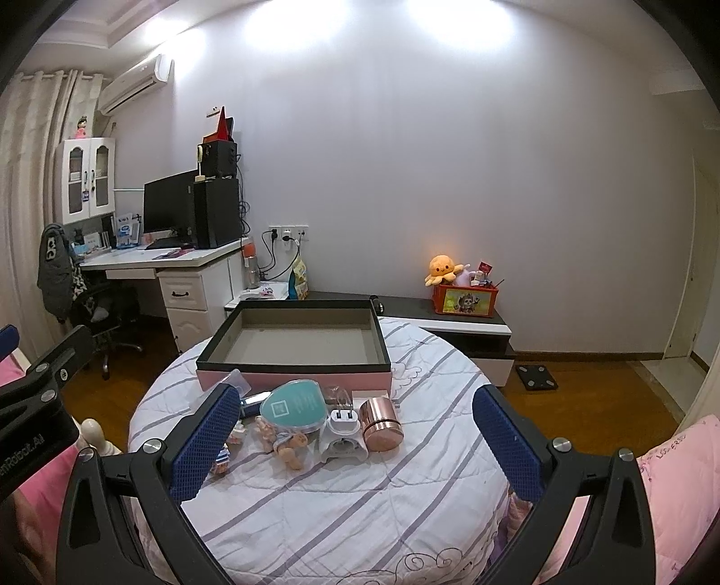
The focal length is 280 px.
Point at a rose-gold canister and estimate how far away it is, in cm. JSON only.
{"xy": [378, 419], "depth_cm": 29.2}
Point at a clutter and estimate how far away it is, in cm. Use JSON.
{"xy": [443, 269], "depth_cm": 133.9}
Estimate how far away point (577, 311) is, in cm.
147.1
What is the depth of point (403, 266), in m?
1.535
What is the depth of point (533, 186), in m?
1.247
